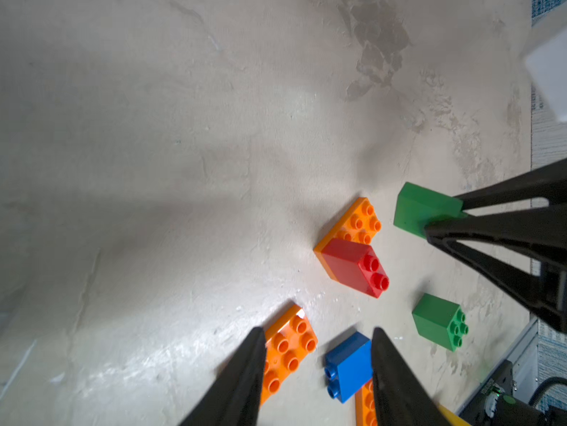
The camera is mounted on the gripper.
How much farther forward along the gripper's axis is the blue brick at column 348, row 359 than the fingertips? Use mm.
53

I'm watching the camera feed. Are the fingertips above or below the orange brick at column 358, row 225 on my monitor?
Below

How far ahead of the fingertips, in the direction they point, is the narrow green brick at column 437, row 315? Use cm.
10.8

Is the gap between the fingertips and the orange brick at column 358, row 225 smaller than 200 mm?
Yep

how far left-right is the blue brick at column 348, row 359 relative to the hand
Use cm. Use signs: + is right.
2.2

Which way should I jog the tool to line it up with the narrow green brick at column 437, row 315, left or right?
right

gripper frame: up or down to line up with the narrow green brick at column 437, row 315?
down

